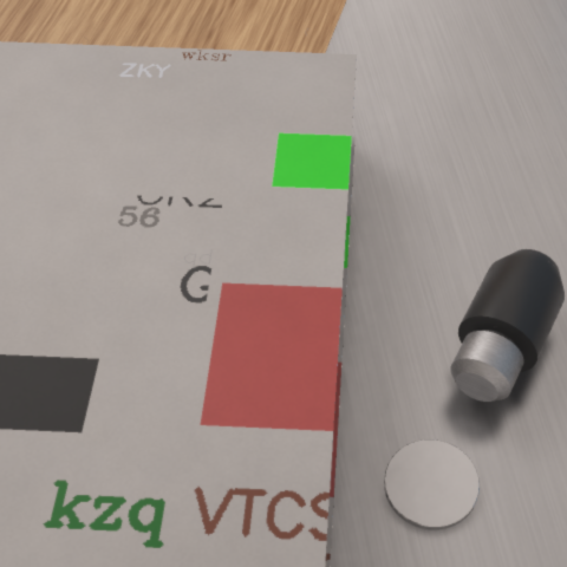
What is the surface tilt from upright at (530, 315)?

58°

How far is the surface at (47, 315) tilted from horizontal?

0°

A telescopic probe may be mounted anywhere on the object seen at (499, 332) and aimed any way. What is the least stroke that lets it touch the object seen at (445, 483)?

1.3 centimetres

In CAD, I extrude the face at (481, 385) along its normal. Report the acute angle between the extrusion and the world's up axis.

90°

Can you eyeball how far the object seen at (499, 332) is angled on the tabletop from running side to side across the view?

61°

